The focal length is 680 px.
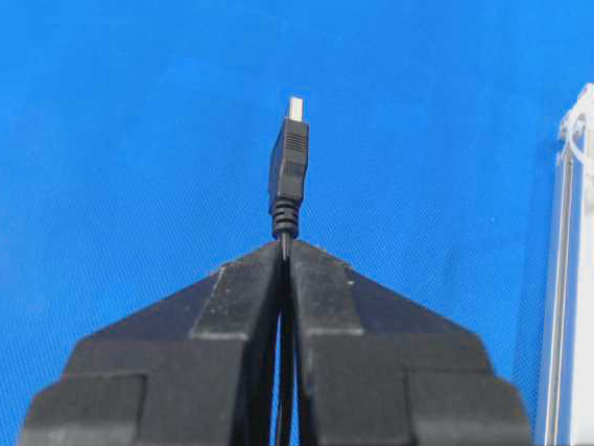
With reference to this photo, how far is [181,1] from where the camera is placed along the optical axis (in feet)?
1.128

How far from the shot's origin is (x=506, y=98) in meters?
0.330

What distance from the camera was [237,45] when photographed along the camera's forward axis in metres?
0.331

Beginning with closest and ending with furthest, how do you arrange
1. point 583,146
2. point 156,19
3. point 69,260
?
1. point 69,260
2. point 583,146
3. point 156,19

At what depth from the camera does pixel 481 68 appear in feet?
1.115

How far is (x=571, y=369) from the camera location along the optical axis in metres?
0.236

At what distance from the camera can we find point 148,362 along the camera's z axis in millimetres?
88

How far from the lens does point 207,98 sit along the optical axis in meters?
0.310

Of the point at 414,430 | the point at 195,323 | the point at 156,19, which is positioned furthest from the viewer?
the point at 156,19

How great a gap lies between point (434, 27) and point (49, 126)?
198mm

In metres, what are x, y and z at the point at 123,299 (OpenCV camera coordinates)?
(-0.065, 0.028, 0.252)

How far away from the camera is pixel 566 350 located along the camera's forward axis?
24.4 centimetres

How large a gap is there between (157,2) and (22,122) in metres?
0.097

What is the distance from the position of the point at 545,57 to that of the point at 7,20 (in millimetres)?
267

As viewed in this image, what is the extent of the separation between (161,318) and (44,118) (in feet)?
0.714

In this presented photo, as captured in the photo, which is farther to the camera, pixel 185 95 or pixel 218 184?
pixel 185 95

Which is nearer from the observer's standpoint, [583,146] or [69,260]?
[69,260]

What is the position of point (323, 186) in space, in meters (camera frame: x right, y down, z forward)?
(0.011, -0.016, 0.290)

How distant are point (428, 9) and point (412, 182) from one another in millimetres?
116

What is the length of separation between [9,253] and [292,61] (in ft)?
0.516

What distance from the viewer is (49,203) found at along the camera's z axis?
0.890 ft

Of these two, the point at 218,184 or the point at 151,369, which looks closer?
the point at 151,369

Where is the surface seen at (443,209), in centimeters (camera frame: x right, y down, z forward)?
(6.2, -0.6, 29.0)
